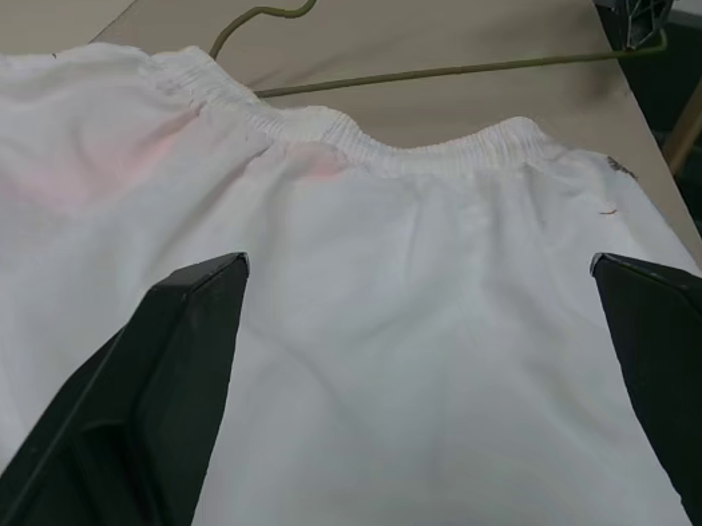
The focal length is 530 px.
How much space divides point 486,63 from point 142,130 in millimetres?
231

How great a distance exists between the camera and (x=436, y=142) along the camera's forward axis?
0.961 ft

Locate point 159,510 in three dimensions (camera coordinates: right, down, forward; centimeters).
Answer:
(-2.5, 3.2, 7.0)

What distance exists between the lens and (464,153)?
10.39 inches

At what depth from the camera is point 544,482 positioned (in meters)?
0.162

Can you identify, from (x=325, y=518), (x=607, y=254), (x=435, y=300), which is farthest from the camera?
(x=435, y=300)

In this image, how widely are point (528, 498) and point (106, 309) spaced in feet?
0.517

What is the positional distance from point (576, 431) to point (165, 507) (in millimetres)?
145

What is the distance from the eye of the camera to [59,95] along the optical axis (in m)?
0.279

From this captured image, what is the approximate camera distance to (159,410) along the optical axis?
6.7 cm

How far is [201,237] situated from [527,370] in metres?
0.138

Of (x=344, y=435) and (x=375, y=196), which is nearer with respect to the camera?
(x=344, y=435)

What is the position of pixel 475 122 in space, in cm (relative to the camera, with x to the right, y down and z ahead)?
(7.4, -8.3, 30.7)

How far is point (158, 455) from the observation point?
0.218 feet

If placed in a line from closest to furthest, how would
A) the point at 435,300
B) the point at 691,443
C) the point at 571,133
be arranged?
the point at 691,443
the point at 435,300
the point at 571,133

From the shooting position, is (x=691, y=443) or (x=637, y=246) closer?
(x=691, y=443)

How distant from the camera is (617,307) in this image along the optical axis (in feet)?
0.311

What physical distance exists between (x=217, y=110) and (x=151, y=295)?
0.220 m

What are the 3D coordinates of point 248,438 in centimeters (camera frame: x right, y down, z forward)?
(-3.2, 5.5, 16.7)

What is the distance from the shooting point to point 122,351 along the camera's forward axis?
0.069 meters

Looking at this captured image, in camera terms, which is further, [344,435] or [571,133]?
[571,133]

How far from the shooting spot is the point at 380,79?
13.09 inches

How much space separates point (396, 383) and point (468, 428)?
2.8 centimetres
